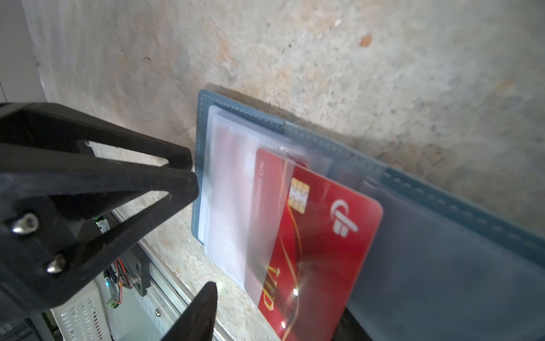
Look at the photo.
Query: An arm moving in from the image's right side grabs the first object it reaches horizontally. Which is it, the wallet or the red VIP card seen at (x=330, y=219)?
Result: the wallet
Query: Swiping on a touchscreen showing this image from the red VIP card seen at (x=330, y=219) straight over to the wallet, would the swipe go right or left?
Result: right
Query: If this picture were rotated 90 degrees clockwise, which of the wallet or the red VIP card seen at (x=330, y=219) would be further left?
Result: the wallet
